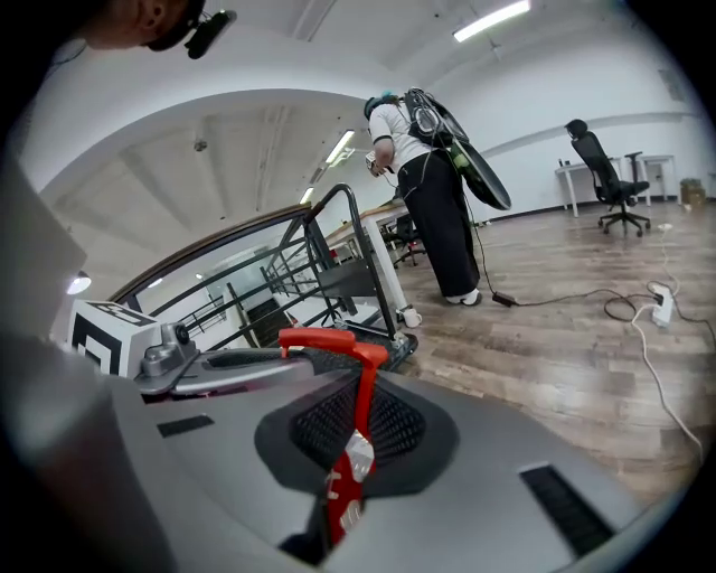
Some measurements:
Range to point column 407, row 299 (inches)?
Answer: 55.5 inches
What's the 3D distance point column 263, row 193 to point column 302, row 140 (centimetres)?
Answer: 224.4 centimetres
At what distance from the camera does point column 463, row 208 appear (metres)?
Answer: 0.834 metres
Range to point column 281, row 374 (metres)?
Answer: 0.107 metres
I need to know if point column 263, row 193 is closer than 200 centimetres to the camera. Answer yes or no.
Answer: No
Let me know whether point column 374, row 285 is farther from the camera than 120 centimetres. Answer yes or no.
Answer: No
